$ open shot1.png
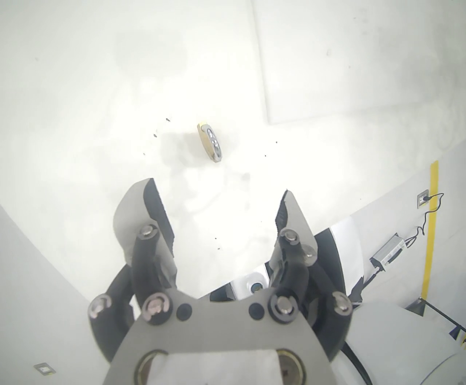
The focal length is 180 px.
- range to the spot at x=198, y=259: 26 cm
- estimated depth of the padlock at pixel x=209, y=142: 18 cm
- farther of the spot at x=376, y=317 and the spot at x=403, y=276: the spot at x=403, y=276
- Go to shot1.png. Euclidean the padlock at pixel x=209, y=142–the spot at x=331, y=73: 19 cm
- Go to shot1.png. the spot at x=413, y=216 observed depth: 125 cm
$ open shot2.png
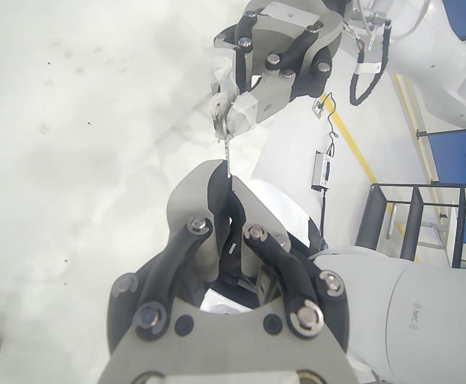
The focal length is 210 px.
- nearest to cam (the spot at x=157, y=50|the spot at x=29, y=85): the spot at x=29, y=85
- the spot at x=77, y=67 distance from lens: 20 cm
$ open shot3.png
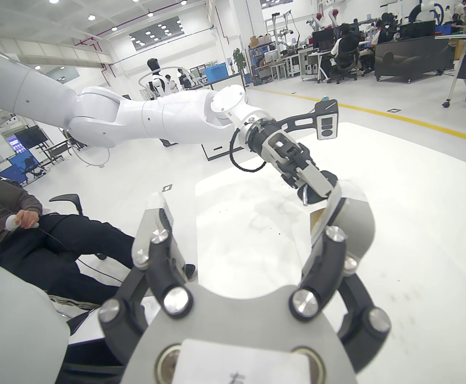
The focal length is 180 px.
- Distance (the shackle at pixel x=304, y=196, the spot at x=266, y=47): 658 cm
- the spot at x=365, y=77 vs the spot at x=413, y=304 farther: the spot at x=365, y=77
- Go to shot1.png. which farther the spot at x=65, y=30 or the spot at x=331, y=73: the spot at x=331, y=73
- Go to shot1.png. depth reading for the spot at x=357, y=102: 24 cm
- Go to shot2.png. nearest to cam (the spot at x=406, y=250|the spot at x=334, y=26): the spot at x=334, y=26
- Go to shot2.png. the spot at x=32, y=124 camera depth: 18 cm
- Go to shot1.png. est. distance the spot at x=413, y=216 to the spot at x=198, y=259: 180 cm
